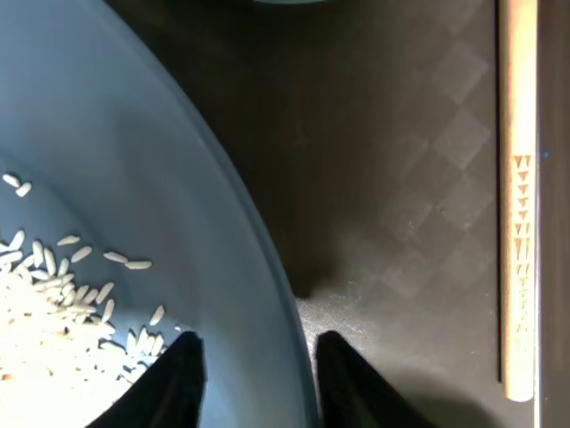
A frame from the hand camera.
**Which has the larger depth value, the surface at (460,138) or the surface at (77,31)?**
surface at (460,138)

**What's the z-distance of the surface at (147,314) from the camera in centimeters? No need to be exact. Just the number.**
10

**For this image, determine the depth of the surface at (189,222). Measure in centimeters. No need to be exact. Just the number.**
10

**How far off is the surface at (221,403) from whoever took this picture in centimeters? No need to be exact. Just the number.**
10

